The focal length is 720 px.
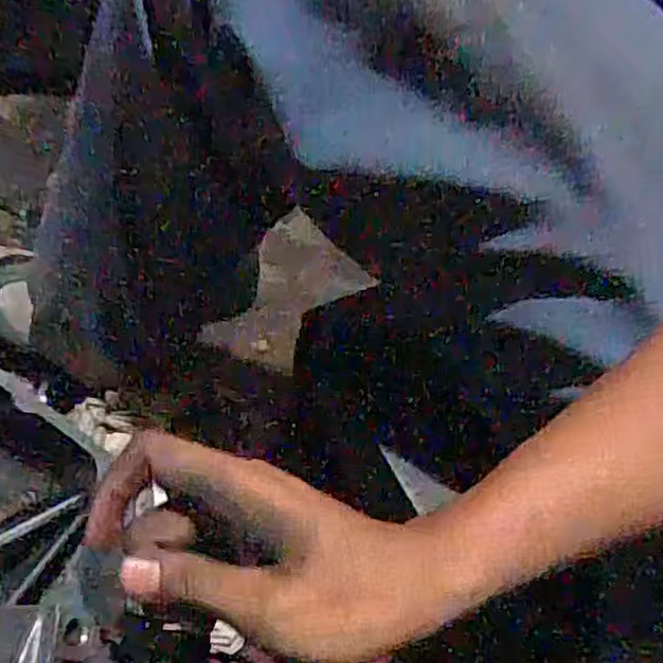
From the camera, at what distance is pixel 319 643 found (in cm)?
24.2

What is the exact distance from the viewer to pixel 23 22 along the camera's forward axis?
2.643 ft

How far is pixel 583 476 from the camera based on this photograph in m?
0.298

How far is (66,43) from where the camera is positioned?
0.828 m

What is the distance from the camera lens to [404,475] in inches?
19.23

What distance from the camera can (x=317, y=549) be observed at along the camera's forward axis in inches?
9.92

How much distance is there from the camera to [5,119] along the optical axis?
0.877 m
